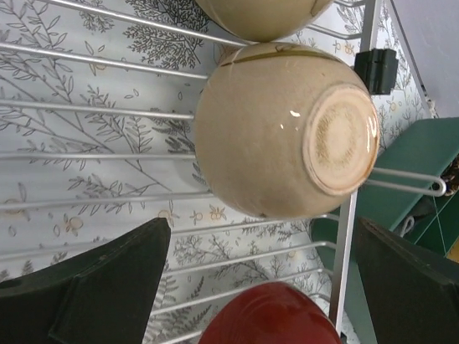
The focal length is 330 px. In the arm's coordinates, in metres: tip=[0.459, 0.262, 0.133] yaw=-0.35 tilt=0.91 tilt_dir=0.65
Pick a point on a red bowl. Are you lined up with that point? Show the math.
Red bowl: at (271, 333)
Going straight down, the gripper lands at: (175, 190)
Error right in the image: about 0.029 m
Error up in the image: about -0.083 m
Image right, in the arm's axes = (cos(yaw), sin(yaw)) = (cos(-0.35), sin(-0.35)) = (0.939, -0.343)
Image up, in the arm's axes = (-sin(yaw), cos(yaw)) = (0.343, 0.939)
Move = error right * image right + error up * image up = 0.029 * (0.939, -0.343) + (-0.083) * (0.343, 0.939) = (-0.001, -0.088) m
Goal = tip + move = (0.459, 0.262) + (-0.001, -0.088) = (0.458, 0.174) m
Distance to move = sqrt((-0.001)^2 + (-0.088)^2) = 0.088 m
Lined up (within 0.02 m)? 0.088 >= 0.02, so no
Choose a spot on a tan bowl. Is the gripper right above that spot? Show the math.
Tan bowl: at (286, 124)
Going straight down, the gripper lands at: (175, 190)
Error right in the image: about 0.020 m
Error up in the image: about 0.045 m
Image right, in the arm's axes = (cos(yaw), sin(yaw)) = (cos(-0.35), sin(-0.35)) = (0.939, -0.343)
Image up, in the arm's axes = (-sin(yaw), cos(yaw)) = (0.343, 0.939)
Move = error right * image right + error up * image up = 0.020 * (0.939, -0.343) + 0.045 * (0.343, 0.939) = (0.034, 0.035) m
Goal = tip + move = (0.459, 0.262) + (0.034, 0.035) = (0.493, 0.297) m
Distance to move = sqrt(0.034^2 + 0.035^2) = 0.049 m
Lined up (within 0.02 m)? 0.049 >= 0.02, so no
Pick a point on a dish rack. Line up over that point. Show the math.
Dish rack: at (348, 212)
Going straight down, the gripper lands at: (175, 190)
Error right in the image: about 0.112 m
Error up in the image: about -0.019 m
Image right, in the arm's axes = (cos(yaw), sin(yaw)) = (cos(-0.35), sin(-0.35)) = (0.939, -0.343)
Image up, in the arm's axes = (-sin(yaw), cos(yaw)) = (0.343, 0.939)
Move = error right * image right + error up * image up = 0.112 * (0.939, -0.343) + (-0.019) * (0.343, 0.939) = (0.099, -0.056) m
Goal = tip + move = (0.459, 0.262) + (0.099, -0.056) = (0.558, 0.206) m
Distance to move = sqrt(0.099^2 + (-0.056)^2) = 0.114 m
Lined up before moving (within 0.02 m)? 0.114 >= 0.02, so no
